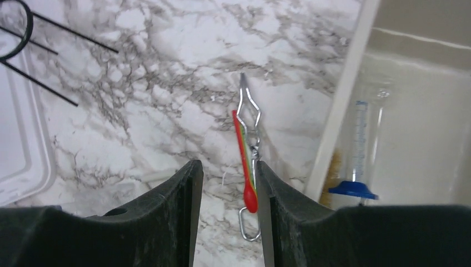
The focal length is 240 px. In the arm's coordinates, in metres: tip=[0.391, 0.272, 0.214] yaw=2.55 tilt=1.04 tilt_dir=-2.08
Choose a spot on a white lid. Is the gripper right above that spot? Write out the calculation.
White lid: pixel (26, 166)
Where the gripper would land: (254, 170)
Offset right in the picture ≈ -0.366 m
Offset up in the picture ≈ 0.009 m
Picture right, in the arm's axes = (cos(yaw), sin(yaw)) = (cos(2.55), sin(2.55)) = (-0.830, 0.558)
Picture up, in the arm's axes = (-sin(yaw), cos(yaw)) = (-0.558, -0.830)
Move = offset right · picture right + offset up · picture up = -0.366 · (-0.830, 0.558) + 0.009 · (-0.558, -0.830) = (0.299, -0.212) m
Target = tip + move = (0.391, 0.272) + (0.299, -0.212) = (0.690, 0.060) m
Distance to move = √(0.299² + (-0.212)²) = 0.367 m
Lined up (within 0.02 m)? 0.367 ≥ 0.02, so no
